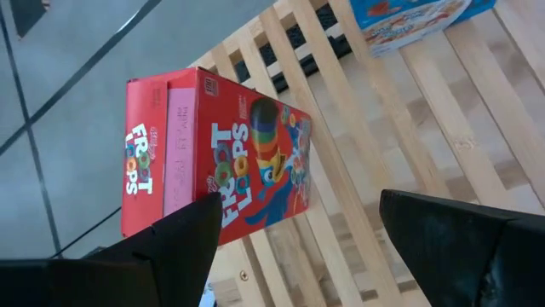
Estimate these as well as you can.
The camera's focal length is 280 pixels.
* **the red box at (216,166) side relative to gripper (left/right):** left
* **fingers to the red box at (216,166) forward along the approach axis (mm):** 8
